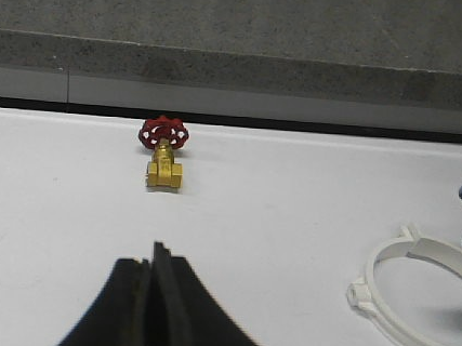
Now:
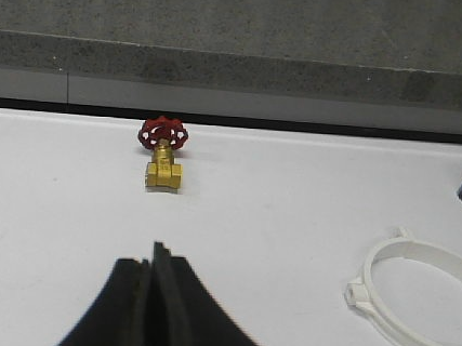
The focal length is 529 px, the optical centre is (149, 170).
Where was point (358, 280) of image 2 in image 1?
[360, 280]
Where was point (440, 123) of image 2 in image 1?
[442, 123]
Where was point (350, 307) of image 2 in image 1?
[351, 307]
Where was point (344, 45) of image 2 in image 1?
[345, 45]
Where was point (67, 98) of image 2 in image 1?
[68, 98]
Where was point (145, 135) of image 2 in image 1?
[145, 135]
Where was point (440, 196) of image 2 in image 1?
[442, 195]
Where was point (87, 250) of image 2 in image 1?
[87, 250]
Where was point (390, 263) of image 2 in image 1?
[391, 263]
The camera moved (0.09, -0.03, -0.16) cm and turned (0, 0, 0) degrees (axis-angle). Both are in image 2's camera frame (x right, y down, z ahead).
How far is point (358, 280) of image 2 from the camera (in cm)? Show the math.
In image 1: (360, 280)
Lens distortion: small
With the camera's turn undone = (360, 280) rotated by (0, 0, 0) degrees = (360, 280)
Disparity in x = 360 - 358 = 2 px, too small to triangulate
Estimated depth ≈ 44.7 cm
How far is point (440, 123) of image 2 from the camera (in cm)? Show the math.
In image 1: (442, 123)
Lens distortion: small
With the camera's turn undone = (442, 123) rotated by (0, 0, 0) degrees = (442, 123)
Disparity in x = 442 - 440 = 2 px, too small to triangulate
Estimated depth ≈ 62.9 cm
